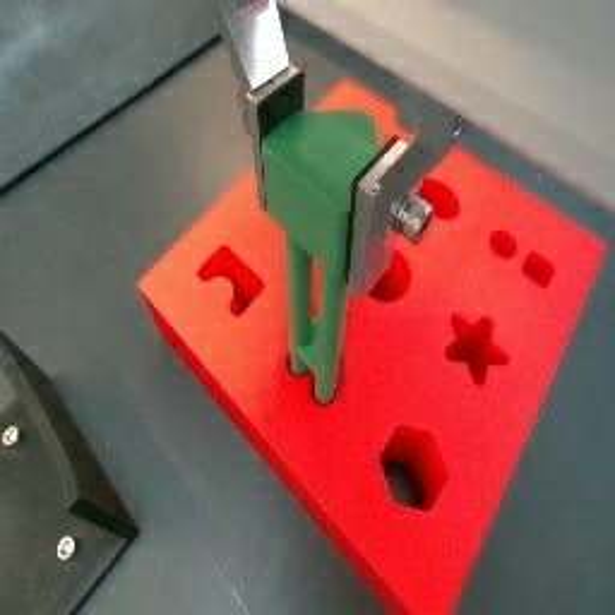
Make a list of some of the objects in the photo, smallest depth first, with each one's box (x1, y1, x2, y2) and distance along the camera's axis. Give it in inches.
1. red shape sorting board: [139, 149, 605, 615], 8.7 in
2. black plastic part: [0, 334, 137, 615], 8.9 in

